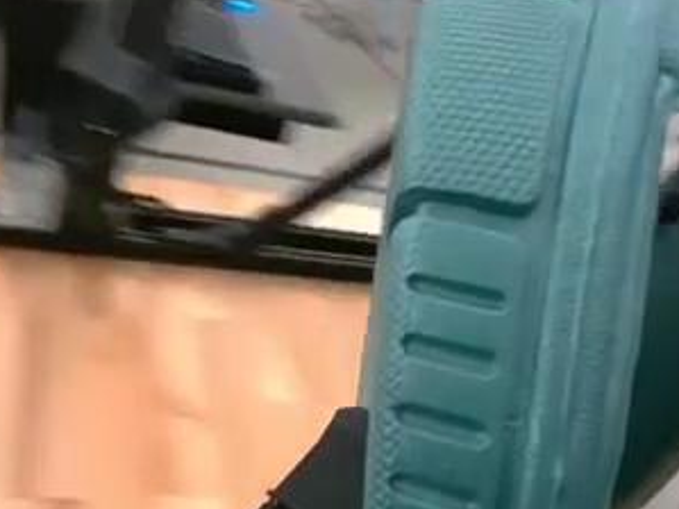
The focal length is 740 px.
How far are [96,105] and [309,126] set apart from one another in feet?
1.454

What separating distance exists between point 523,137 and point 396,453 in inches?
1.11

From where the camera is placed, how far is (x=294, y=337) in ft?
2.141

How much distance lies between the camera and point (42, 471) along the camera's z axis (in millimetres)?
447

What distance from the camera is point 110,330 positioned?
1.917ft

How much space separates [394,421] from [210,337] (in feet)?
1.867

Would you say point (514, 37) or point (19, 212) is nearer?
point (514, 37)

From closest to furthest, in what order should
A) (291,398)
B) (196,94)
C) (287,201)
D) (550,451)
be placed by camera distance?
(550,451) → (291,398) → (287,201) → (196,94)

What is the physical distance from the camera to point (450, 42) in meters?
0.063

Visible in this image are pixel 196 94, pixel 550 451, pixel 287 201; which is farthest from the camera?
pixel 196 94

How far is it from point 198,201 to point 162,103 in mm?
206

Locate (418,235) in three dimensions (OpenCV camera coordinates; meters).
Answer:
(0.007, -0.002, 0.062)

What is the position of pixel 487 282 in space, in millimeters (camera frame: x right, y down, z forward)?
(12, 2, 61)

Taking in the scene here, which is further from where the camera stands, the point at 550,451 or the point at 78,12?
the point at 78,12

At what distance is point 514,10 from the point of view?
0.205ft

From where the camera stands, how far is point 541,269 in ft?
0.198

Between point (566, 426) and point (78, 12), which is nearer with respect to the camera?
point (566, 426)

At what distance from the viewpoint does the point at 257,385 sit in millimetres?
578

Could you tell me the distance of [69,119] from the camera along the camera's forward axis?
0.608m

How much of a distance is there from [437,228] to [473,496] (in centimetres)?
2.2

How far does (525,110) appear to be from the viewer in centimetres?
6.1

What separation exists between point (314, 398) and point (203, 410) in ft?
0.307

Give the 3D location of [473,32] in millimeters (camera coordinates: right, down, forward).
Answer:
(11, -18, 63)
